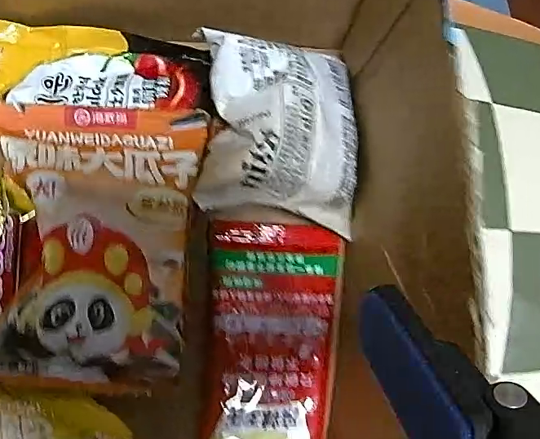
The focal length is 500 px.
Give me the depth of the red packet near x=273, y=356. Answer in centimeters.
Approximately 23.4 cm.

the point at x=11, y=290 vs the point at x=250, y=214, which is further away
The point at x=250, y=214.

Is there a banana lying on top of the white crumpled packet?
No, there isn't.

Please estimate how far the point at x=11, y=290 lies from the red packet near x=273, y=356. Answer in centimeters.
Approximately 12.3 cm.

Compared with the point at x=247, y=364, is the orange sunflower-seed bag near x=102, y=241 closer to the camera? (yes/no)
Yes.

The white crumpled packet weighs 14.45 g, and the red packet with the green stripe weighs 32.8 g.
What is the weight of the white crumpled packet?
14.45 g

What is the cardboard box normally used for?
It is used for storing or carrying things.

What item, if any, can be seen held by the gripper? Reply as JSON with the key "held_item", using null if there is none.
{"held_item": null}

